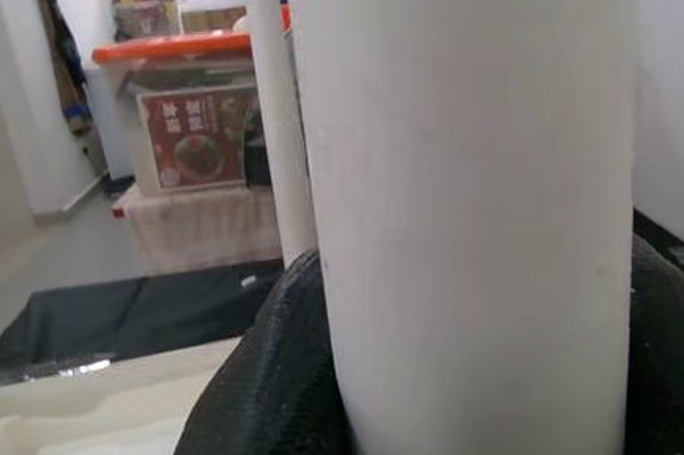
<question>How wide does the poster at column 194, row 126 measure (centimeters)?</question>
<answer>That'd be about 17.7 centimeters.</answer>
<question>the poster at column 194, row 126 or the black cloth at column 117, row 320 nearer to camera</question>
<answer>the black cloth</answer>
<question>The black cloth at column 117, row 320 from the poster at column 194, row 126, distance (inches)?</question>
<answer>I get 19.8 inches.</answer>
